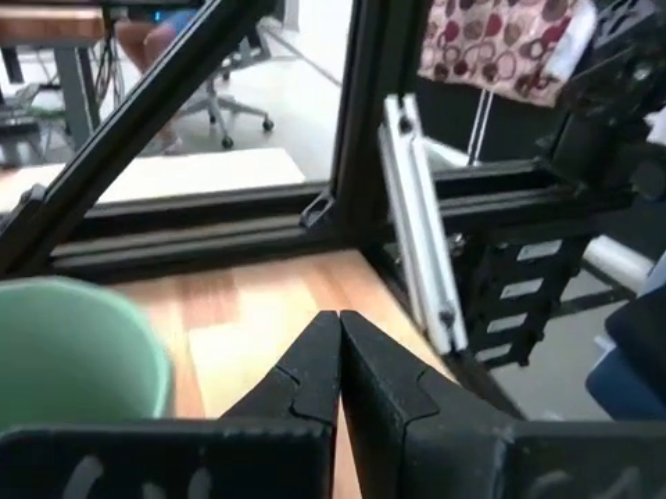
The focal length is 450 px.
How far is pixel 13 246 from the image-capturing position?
0.762ft

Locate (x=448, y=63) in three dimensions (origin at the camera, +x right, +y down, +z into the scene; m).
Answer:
(0.598, -0.973, 2.391)

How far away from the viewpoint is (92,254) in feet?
0.873

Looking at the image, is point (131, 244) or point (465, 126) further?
point (465, 126)

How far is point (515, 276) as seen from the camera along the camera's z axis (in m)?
0.402

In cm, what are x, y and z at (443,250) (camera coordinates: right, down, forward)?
(6.4, 0.1, 27.0)

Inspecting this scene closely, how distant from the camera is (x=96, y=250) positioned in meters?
0.269

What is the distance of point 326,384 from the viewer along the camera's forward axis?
68 mm

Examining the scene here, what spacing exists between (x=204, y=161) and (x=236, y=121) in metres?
2.459

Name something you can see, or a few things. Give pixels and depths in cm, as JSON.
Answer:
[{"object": "black frame rail", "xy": [362, 118], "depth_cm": 27.7}]

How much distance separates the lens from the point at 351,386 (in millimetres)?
86

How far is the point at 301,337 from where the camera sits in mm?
88

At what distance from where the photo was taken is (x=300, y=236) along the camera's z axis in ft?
1.012

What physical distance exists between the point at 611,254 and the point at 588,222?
185.6 centimetres

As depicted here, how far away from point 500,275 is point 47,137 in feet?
7.583

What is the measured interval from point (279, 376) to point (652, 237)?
2271mm

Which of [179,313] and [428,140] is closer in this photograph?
[179,313]

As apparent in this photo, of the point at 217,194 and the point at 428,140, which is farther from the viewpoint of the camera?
the point at 428,140
